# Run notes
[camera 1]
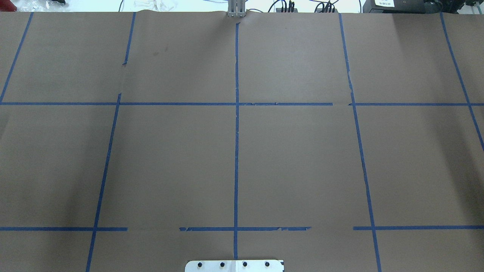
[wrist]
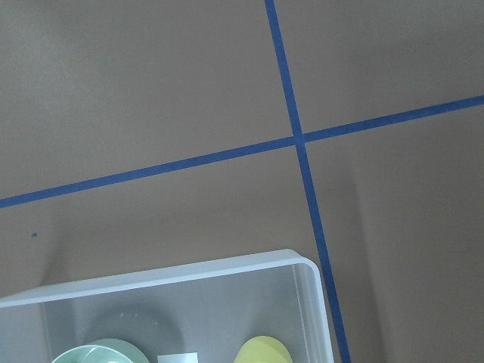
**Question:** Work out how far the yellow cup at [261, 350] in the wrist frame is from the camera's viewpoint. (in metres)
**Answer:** Roughly 0.35m.

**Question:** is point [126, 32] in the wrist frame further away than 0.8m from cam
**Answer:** No.

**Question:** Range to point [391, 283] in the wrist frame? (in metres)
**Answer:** Roughly 0.38m.

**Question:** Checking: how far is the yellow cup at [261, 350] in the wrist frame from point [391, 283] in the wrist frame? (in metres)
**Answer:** Roughly 0.15m.

